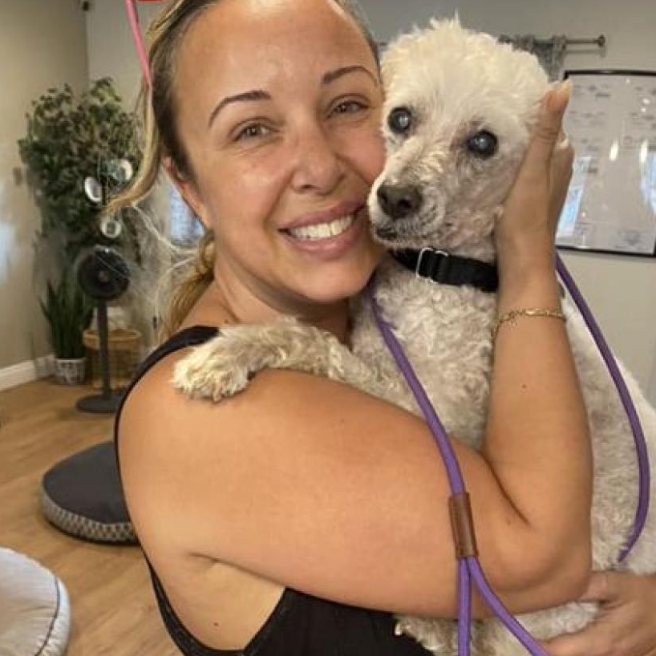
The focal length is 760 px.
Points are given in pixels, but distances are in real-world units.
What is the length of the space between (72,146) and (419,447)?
4962 millimetres

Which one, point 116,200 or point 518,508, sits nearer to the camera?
point 518,508

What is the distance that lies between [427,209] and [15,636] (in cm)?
222

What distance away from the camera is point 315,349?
0.96 meters

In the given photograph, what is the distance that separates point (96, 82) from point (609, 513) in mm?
5499

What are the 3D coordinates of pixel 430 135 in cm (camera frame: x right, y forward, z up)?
(14, 104, 26)

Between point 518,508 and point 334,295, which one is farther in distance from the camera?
point 334,295

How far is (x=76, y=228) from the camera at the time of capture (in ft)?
17.6

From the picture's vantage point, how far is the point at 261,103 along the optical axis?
2.72 feet

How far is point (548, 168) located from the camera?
2.98 feet

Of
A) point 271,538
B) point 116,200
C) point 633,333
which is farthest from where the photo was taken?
point 633,333

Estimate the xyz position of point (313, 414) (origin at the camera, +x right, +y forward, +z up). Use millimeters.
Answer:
(-14, 739, -84)

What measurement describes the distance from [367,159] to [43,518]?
3.06 meters

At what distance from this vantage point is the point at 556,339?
0.80 m

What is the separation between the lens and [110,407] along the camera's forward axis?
4.91 m

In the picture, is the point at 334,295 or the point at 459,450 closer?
the point at 459,450

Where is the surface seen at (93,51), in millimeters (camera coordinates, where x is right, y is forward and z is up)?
(-1781, 5878, 2096)

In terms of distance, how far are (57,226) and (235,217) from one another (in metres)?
5.09

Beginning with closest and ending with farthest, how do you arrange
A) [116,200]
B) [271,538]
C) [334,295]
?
[271,538], [334,295], [116,200]

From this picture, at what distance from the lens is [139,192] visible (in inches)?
40.0

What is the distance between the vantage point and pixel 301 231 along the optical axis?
88 centimetres

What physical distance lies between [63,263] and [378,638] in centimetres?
547

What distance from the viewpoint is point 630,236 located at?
4.69m
